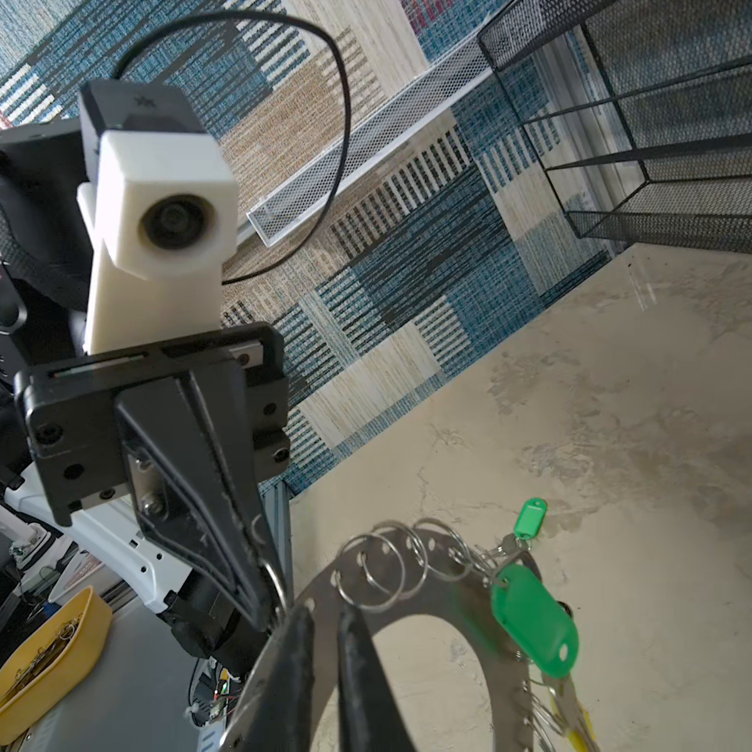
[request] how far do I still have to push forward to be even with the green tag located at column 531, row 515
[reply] Roughly 25.8cm.
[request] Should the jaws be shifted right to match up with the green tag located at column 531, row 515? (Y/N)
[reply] Y
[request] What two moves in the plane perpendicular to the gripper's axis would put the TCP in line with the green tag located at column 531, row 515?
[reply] Right 21.2cm and down 22.9cm.
